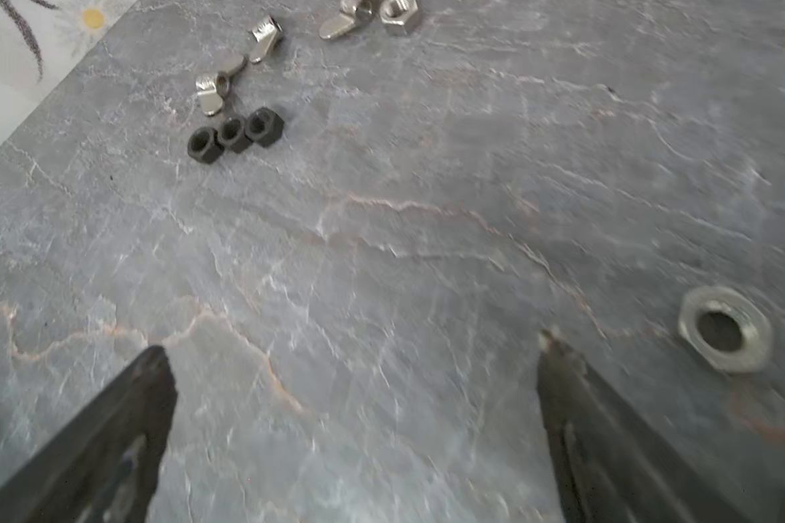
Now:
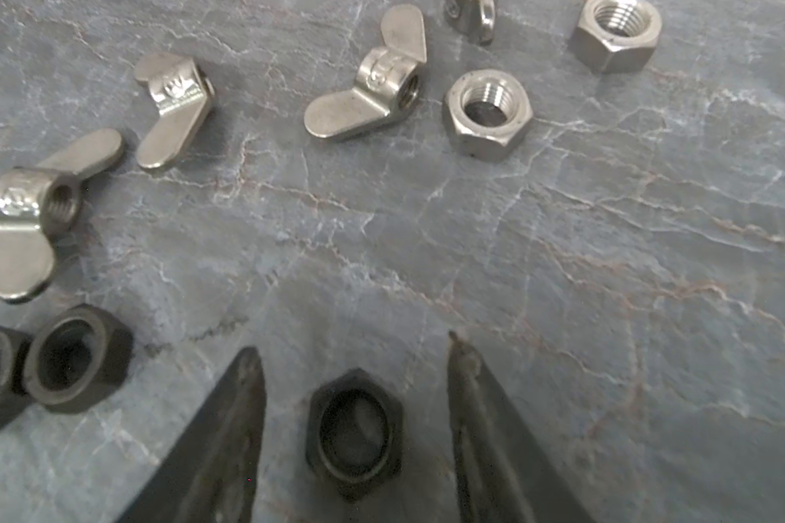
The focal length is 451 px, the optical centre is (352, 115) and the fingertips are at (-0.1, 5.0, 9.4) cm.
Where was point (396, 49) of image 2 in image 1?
out of view
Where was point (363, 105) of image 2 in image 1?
[344, 21]
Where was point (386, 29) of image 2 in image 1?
out of view
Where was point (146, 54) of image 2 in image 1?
[251, 20]
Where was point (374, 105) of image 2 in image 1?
[348, 19]
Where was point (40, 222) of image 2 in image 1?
[215, 89]
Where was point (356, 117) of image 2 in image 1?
[341, 27]
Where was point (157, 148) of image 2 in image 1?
[257, 54]
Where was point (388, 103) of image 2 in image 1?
[352, 17]
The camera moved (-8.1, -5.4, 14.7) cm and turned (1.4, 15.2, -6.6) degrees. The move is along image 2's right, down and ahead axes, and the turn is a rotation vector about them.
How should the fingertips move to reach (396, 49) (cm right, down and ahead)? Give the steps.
In image 1: out of view, so can't triangulate
Estimated depth ≈ 14.8 cm
Right of the camera ≈ 1.4 cm
Down from the camera ≈ -2.0 cm
From the fingertips = (right, down, depth) - fingertips = (1.4, -2.0, 14.8) - (-0.1, 5.0, 9.4) = (1.5, -7.0, 5.4) cm
Would closing now pinch that exact spot? no
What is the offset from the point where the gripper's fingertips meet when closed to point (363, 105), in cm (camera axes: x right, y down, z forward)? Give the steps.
In image 1: (344, 21)
Lens distortion: small
Without the rotation = (344, 21) rotated by (-1.4, -15.2, 6.6) degrees = (232, 22)
Shift in x = 232 - 363 = -131 px
Pixels from centre = 232 - 352 = -120 px
Depth = (focal length × move right - pixels from centre × move ahead) / shift = (451 × (-8.1) - (-120) × 14.7) / (-131) = (-3653.1 - (-1764)) / (-131) = -1889.1 / (-131) = 14.4 cm
Right of the camera = (x - centre x) × depth / focal length = (363 - 352) × 14.4 / 451 = 0.4 cm
Down from the camera = (y - centre y) × depth / focal length = (105 - 115) × 14.4 / 451 = -0.3 cm
From the fingertips = (right, down, depth) - fingertips = (0.4, -0.3, 14.4) - (-0.1, 5.0, 9.4) = (0.5, -5.3, 5.0) cm
Would closing now pinch that exact spot? no
